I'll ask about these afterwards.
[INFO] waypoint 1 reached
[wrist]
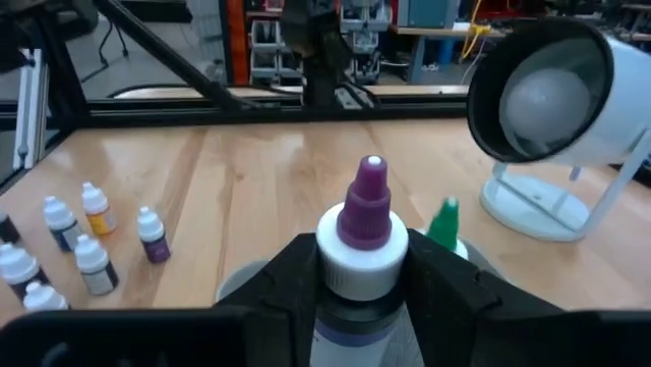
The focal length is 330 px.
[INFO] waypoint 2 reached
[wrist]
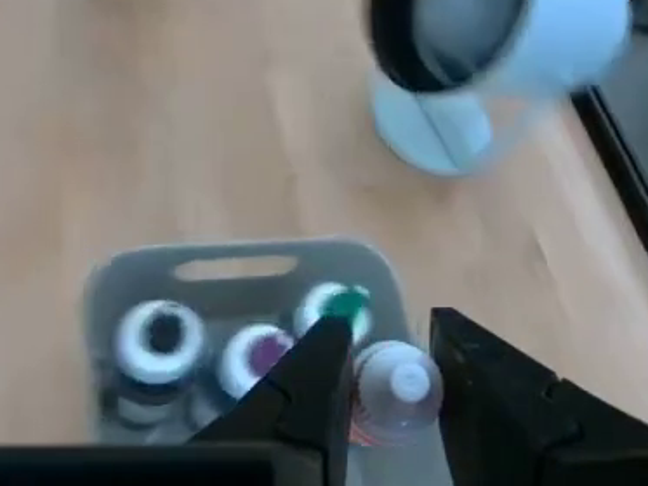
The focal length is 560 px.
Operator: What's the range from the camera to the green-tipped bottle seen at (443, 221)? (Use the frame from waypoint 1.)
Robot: 14 cm.
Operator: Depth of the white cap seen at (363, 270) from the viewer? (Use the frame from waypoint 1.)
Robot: 9 cm.
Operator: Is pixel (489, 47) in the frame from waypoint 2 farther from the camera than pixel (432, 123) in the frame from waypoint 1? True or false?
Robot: False.
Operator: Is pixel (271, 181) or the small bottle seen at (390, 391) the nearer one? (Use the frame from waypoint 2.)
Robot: The small bottle seen at (390, 391).
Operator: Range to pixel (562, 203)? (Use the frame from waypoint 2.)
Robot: 46 cm.
